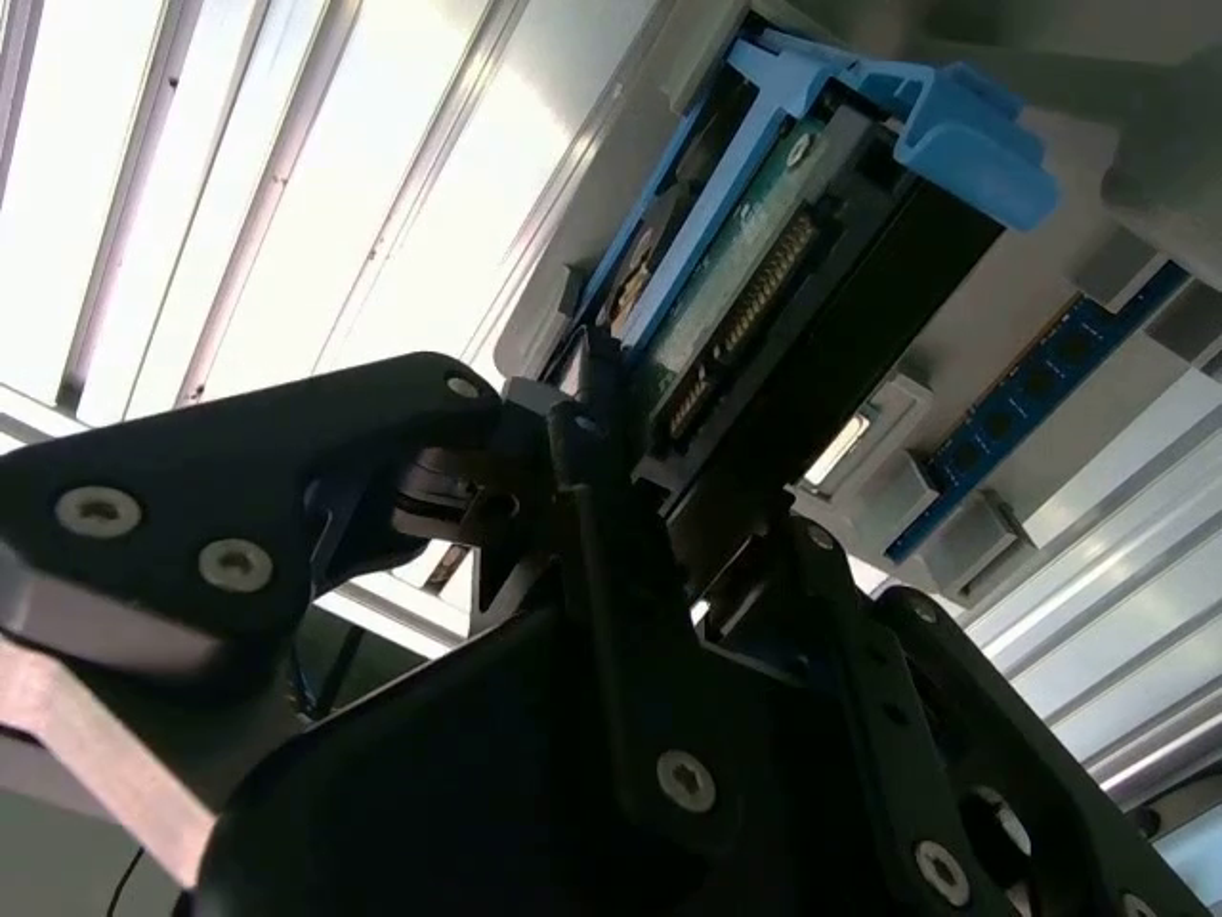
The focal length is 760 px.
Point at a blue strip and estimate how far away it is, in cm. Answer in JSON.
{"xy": [1089, 333], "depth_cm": 23.5}
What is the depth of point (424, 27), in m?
0.219
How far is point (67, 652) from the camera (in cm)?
6.2
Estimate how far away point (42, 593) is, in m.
0.060
